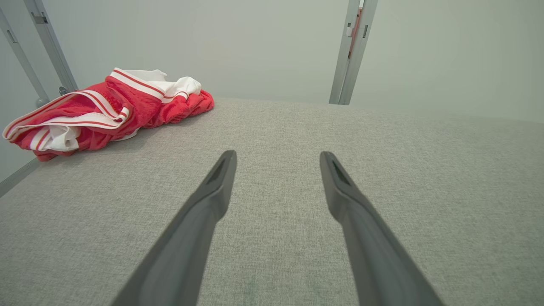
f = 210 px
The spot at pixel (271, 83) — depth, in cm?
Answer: 72.7
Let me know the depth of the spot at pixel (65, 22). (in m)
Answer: 0.651
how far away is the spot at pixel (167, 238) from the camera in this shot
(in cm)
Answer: 6.1
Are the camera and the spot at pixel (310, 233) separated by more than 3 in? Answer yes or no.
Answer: Yes.
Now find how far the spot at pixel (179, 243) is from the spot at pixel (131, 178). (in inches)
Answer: 9.0
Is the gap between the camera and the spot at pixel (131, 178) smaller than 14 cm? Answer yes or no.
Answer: No.
